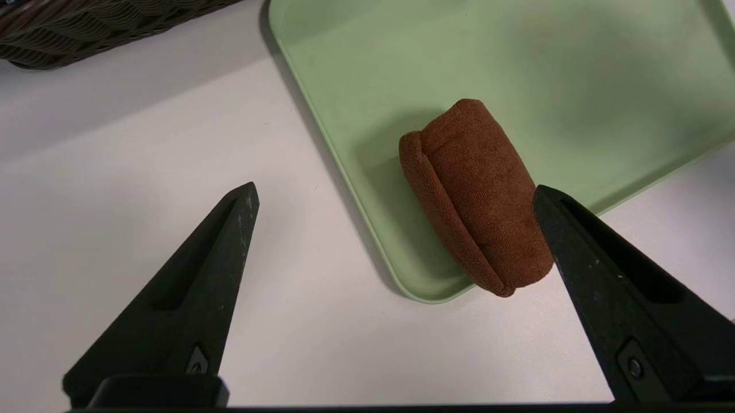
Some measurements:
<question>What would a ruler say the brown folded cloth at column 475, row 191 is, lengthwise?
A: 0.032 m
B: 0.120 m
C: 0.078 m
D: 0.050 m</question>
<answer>B</answer>
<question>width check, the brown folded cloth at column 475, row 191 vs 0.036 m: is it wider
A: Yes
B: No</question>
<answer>A</answer>
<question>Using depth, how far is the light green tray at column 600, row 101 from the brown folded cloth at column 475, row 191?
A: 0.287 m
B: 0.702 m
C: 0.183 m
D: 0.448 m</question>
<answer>C</answer>
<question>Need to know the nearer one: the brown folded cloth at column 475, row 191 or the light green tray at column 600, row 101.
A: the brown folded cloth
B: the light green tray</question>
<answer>A</answer>
